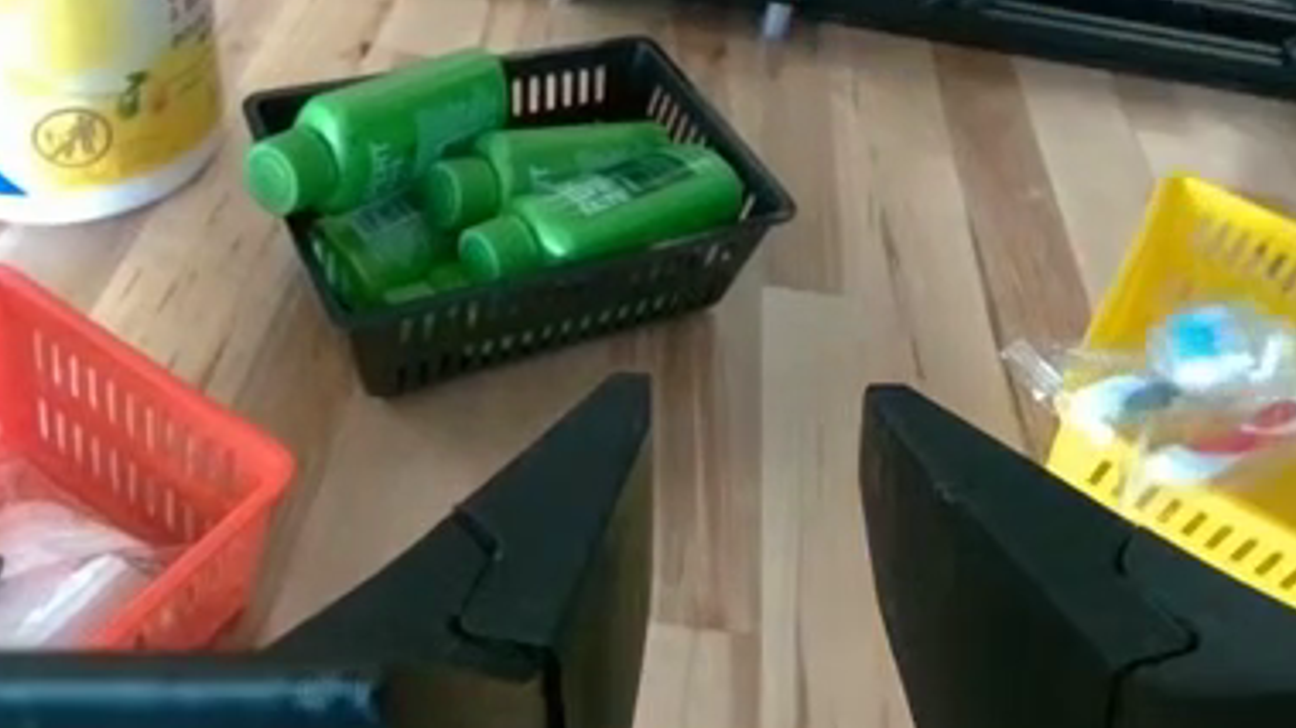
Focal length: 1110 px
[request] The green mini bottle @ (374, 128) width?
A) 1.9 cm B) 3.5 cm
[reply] B
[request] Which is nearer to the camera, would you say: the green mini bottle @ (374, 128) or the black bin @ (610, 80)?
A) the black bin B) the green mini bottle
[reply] B
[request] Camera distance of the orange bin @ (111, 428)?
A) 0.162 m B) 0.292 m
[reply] B
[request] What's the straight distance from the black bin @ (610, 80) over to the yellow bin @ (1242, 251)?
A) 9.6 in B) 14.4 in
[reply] A
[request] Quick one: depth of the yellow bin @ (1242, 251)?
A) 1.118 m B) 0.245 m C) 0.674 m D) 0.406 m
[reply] D
